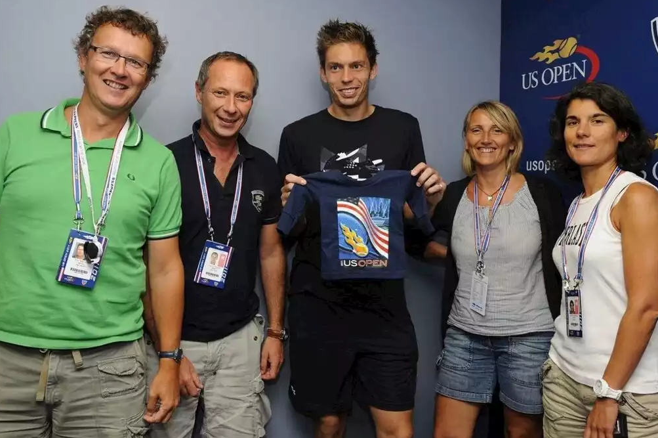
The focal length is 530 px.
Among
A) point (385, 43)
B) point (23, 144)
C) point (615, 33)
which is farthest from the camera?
point (385, 43)

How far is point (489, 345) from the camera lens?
2.17 meters

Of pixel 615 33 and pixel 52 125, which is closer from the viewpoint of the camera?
pixel 52 125

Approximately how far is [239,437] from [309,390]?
32cm

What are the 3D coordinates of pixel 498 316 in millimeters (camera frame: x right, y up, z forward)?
(674, -387, 2109)

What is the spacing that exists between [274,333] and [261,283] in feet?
0.82

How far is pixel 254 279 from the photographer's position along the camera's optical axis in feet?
7.10

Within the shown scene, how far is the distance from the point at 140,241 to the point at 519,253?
1.42 metres

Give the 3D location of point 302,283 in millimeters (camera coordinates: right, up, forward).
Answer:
(-111, -270, 2226)

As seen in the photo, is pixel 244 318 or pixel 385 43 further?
pixel 385 43

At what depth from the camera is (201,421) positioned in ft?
7.69

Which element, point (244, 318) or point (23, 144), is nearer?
point (23, 144)

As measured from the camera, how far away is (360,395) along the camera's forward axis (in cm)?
224

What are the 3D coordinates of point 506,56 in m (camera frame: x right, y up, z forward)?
(1.01, 0.93, 3.00)

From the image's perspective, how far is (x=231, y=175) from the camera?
6.85 ft

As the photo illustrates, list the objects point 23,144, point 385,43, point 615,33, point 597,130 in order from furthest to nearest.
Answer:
point 385,43, point 615,33, point 597,130, point 23,144

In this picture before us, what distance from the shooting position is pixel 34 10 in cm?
212

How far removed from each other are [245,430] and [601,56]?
2248mm

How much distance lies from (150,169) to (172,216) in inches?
6.7

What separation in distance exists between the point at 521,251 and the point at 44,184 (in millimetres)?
1703

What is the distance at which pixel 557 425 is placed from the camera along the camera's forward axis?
1.90 metres

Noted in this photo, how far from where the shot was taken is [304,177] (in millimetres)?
2064

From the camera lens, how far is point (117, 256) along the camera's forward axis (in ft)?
5.41
